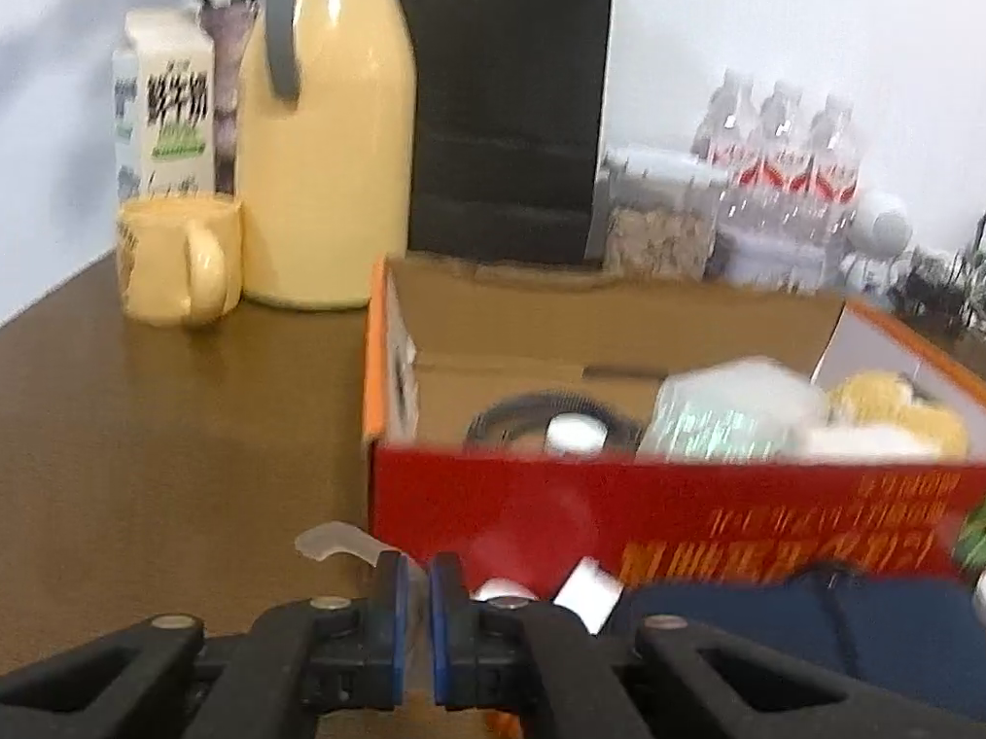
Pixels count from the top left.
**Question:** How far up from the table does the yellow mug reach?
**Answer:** It's 0.077 meters tall.

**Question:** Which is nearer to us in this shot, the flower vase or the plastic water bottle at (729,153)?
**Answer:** The flower vase is nearer the lens.

